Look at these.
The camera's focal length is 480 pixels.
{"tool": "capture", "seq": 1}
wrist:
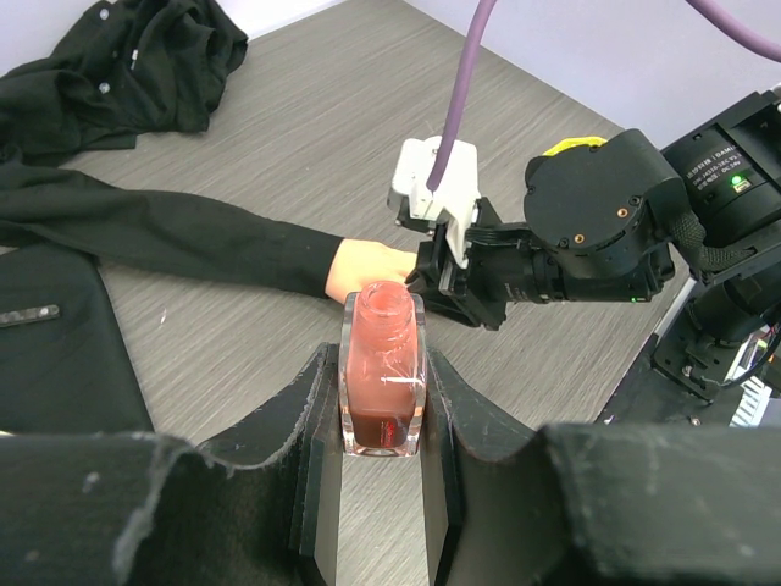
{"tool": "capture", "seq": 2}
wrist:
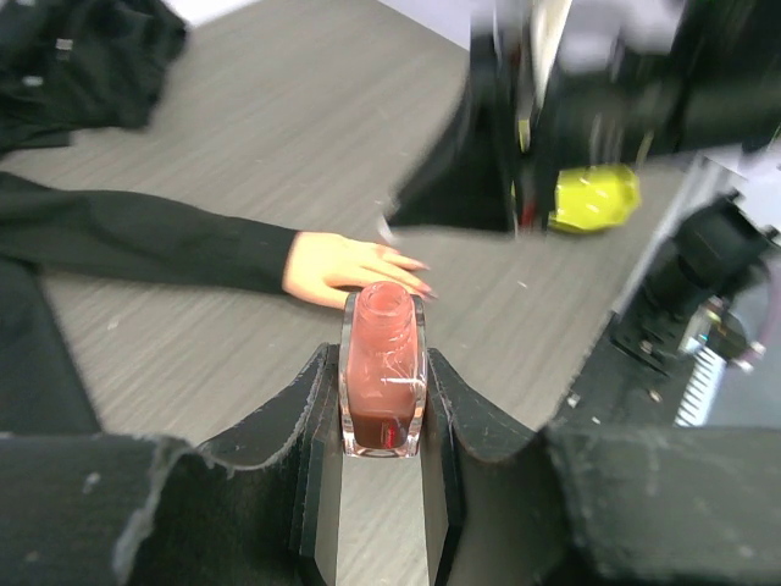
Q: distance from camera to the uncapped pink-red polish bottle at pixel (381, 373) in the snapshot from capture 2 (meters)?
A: The depth is 0.107 metres.
